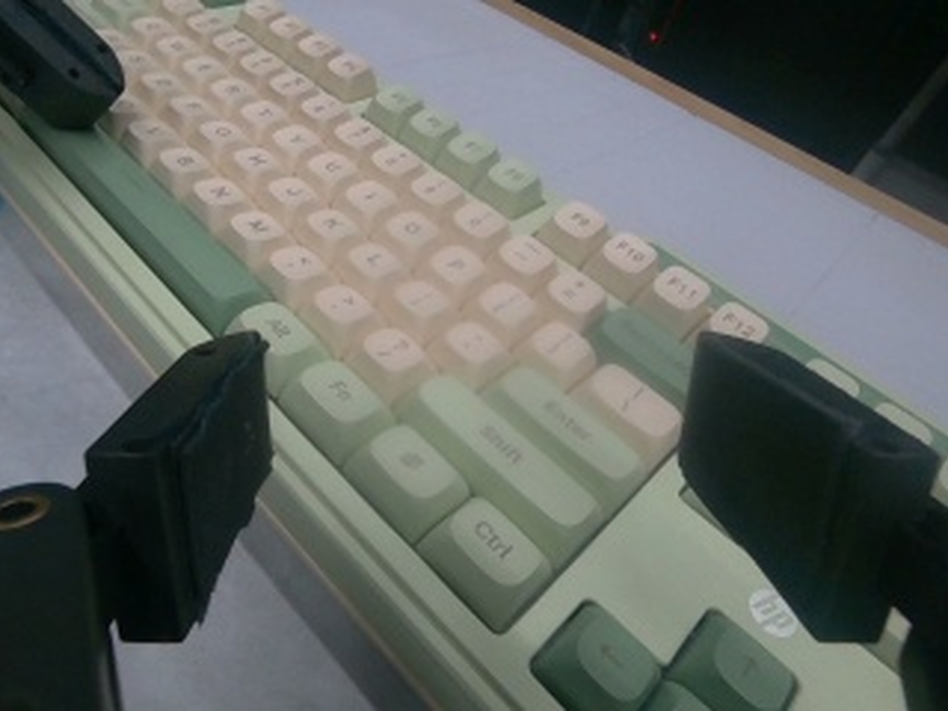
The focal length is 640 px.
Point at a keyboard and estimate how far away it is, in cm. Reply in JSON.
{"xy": [279, 199], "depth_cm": 18.8}
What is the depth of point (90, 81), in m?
0.187
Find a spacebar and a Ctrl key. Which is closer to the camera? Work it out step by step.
Spacebar: pixel (214, 288), depth ≈ 15.9 cm
Ctrl key: pixel (481, 555), depth ≈ 12.4 cm
Comparison: 12.4 < 15.9
Answer: Ctrl key
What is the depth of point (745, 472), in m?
0.085
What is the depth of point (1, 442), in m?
0.148
